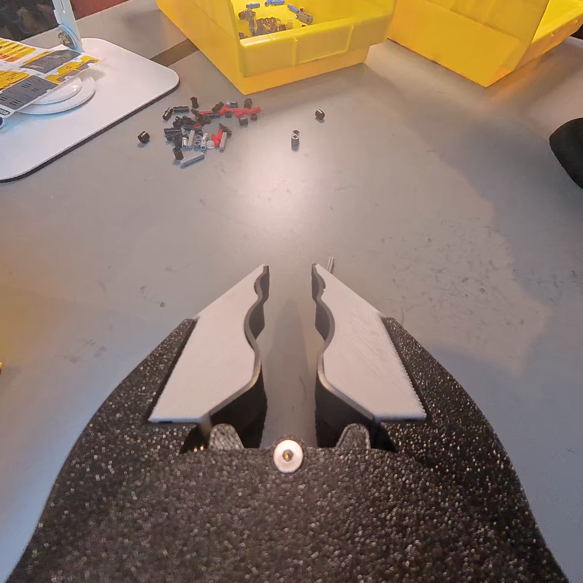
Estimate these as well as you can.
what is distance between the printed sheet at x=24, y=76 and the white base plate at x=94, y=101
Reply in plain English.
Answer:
~7.3 cm
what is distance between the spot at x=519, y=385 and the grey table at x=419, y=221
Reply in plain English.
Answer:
~14.3 cm
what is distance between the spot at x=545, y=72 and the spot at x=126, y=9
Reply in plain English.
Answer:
~61.6 cm
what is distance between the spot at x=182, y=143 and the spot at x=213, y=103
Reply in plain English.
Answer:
~8.0 cm
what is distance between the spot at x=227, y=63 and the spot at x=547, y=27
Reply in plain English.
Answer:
~38.3 cm
